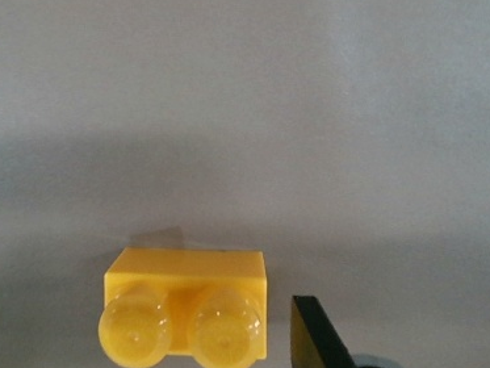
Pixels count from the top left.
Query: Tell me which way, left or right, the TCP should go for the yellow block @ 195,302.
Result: right
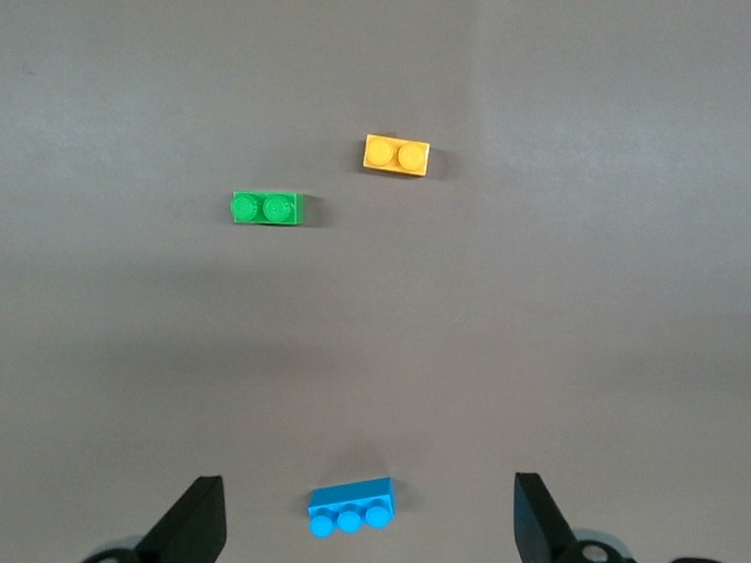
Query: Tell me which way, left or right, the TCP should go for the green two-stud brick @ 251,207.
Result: left
